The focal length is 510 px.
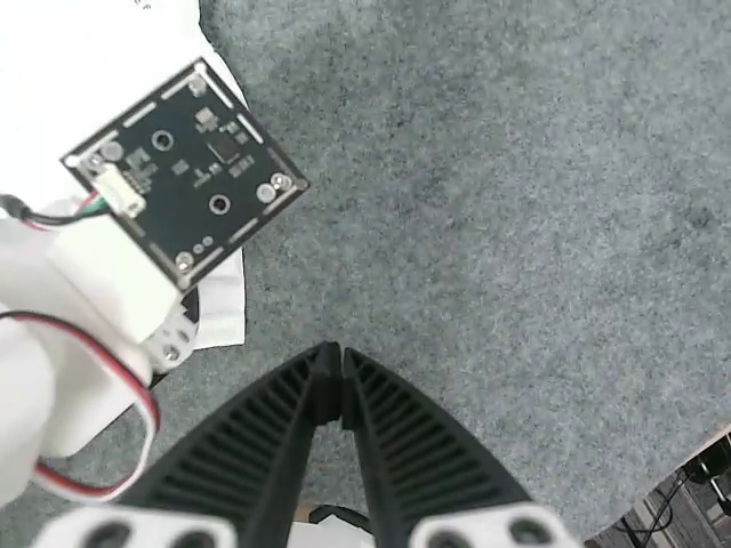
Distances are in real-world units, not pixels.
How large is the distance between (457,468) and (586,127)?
9.57 inches

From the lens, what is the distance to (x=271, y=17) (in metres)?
0.27

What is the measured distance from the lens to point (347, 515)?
10.40 inches

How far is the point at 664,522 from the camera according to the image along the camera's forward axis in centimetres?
110.5

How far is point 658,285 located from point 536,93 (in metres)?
0.12

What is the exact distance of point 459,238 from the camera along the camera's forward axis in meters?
0.28

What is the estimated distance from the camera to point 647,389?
27.6 centimetres

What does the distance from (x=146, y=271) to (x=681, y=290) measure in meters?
0.27

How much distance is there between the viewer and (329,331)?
269 mm

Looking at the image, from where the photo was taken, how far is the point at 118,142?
0.11m

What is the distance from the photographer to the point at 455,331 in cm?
27.2

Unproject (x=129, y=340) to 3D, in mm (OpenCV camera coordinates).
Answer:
(-65, 17, 136)

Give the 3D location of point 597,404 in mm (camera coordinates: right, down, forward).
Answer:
(117, 69, 274)

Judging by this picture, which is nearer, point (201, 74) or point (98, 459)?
point (201, 74)

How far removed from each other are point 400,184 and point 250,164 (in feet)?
0.53

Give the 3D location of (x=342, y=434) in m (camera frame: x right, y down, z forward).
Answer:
(-0.018, 0.083, 0.268)

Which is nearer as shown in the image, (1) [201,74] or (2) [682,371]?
(1) [201,74]

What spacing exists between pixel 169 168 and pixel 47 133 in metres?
0.20

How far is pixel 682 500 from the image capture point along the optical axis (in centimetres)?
110.7

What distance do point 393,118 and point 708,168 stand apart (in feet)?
0.57

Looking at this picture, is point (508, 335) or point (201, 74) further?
point (508, 335)
